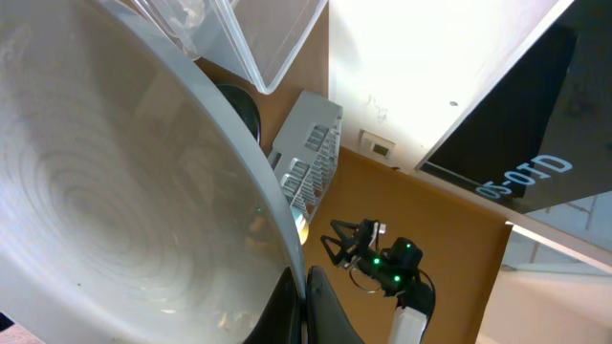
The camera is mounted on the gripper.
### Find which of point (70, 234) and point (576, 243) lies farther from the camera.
point (576, 243)

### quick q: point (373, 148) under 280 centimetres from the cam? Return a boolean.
true

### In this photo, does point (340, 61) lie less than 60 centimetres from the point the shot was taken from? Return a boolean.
false

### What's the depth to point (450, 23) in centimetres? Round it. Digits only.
55

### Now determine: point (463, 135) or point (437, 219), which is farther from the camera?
point (437, 219)

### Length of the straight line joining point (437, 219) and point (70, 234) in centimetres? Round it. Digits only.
121

